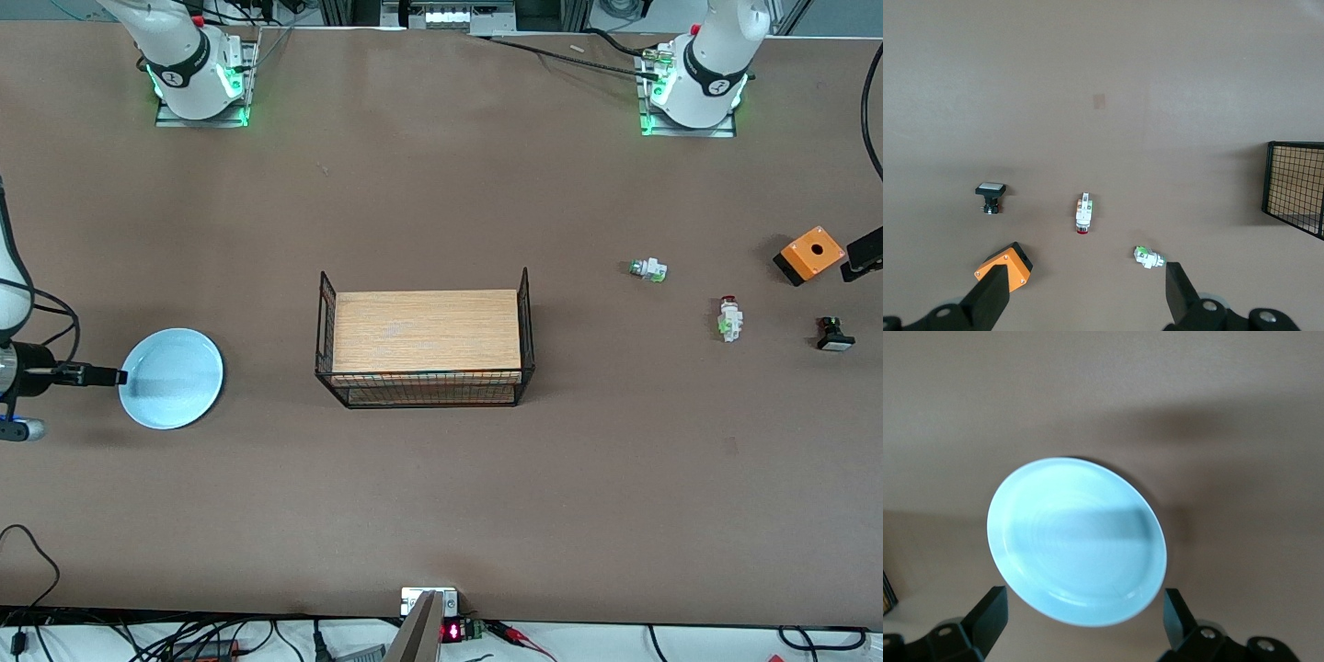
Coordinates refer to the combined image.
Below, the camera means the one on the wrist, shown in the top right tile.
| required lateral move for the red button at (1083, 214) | left |
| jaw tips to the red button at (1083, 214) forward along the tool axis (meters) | 0.37 |
